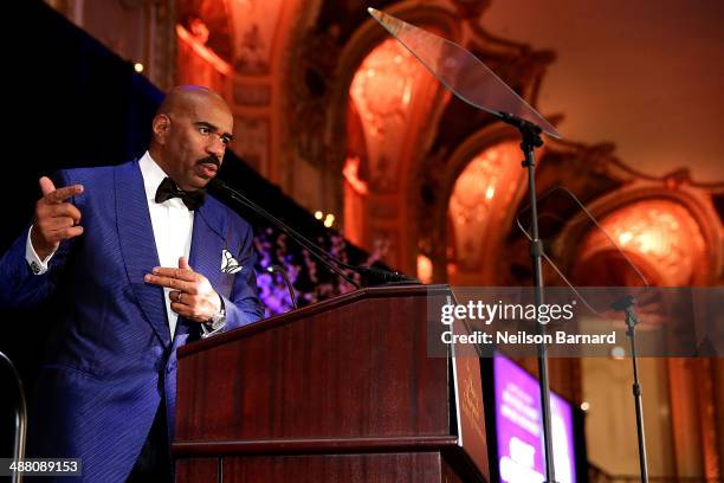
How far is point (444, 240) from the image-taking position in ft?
83.9

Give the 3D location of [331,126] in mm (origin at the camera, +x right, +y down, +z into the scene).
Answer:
(-291, -1112, 19203)

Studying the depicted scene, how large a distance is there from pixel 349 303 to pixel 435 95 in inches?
767

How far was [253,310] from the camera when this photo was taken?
5.23m

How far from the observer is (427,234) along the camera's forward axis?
80.5 feet

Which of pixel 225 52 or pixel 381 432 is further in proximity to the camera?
pixel 225 52

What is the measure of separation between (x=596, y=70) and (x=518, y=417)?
12677mm

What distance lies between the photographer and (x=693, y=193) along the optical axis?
31.2m

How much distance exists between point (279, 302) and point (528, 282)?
18636mm

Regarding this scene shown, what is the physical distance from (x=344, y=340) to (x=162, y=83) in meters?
9.27

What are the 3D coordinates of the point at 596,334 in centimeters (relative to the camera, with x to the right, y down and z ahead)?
(62, 25, 528)

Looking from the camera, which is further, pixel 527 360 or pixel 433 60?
pixel 527 360

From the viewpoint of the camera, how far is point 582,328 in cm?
581

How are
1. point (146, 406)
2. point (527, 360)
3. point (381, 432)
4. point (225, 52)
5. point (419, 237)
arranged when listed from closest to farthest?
1. point (381, 432)
2. point (146, 406)
3. point (225, 52)
4. point (419, 237)
5. point (527, 360)

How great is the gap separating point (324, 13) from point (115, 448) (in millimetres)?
14407

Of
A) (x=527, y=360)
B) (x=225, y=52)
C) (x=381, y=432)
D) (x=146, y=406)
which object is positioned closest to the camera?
(x=381, y=432)

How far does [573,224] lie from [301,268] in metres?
19.5

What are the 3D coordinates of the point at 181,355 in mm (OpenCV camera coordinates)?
(-366, 232, 4039)

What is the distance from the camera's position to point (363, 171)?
23391 mm

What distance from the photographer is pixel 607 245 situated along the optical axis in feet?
111

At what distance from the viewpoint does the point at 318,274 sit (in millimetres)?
13945

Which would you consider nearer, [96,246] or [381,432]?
[381,432]

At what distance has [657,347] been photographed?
21906 millimetres
